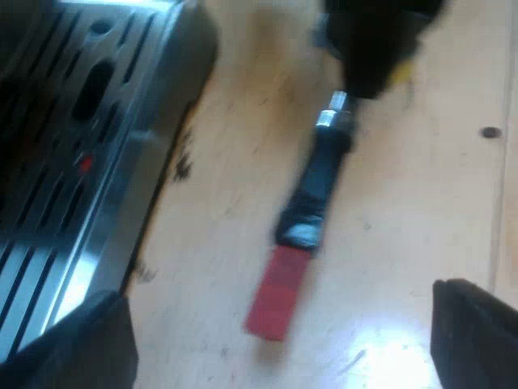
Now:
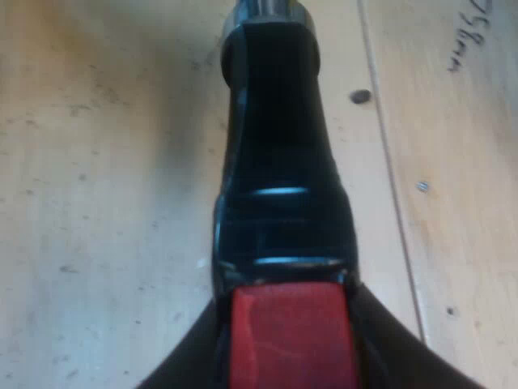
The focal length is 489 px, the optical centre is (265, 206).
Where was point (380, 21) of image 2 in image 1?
out of view
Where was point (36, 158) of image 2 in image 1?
[227, 131]
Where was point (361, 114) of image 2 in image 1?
[486, 147]
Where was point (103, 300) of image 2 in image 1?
[247, 238]
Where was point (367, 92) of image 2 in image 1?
[496, 129]
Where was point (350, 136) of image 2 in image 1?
[472, 162]
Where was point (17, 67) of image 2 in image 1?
[229, 66]
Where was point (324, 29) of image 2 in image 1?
[473, 73]
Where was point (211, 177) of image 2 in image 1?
[347, 171]
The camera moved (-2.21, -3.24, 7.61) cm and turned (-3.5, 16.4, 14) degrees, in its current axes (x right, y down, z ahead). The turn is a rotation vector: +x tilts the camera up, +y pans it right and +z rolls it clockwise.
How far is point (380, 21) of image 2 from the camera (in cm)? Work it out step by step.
Same point in image 1: out of view, so can't triangulate
Depth by eye ≈ 32.1 cm
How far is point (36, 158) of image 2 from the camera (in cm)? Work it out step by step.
Same point in image 1: (227, 131)
Lens distortion: small
With the camera's turn undone = (227, 131) rotated by (3.5, -16.4, -14) degrees = (56, 124)
Parallax in y = 124 - 158 = -34 px
Pixels from centre = 124 - 206 = -82 px
Depth = (focal length * move down - pixels from centre * move ahead) / parallax = (489 * (-3.24) - (-82) * 7.61) / (-34) = (-1584.36 - (-624.02)) / (-34) = -960.34 / (-34) = 28.2 cm
